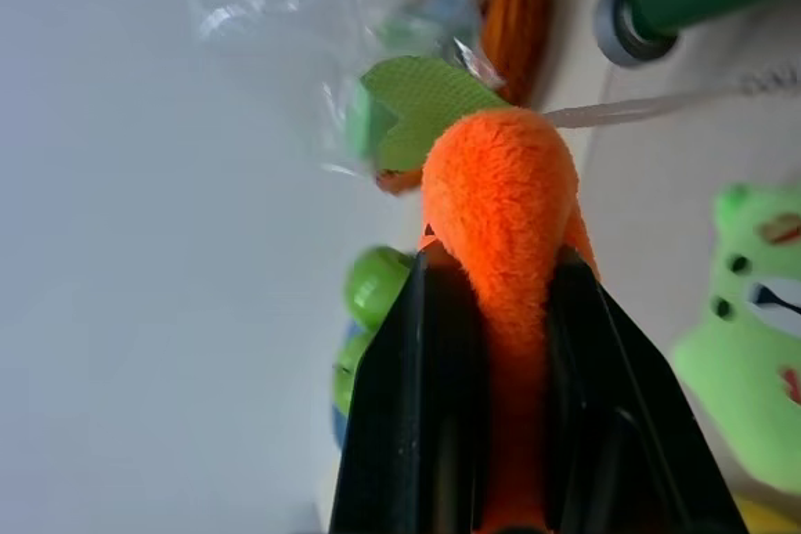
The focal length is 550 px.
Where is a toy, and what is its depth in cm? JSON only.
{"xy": [785, 352], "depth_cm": 14.2}
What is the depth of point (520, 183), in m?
0.07
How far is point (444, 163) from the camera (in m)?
0.08
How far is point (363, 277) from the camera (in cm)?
43.4
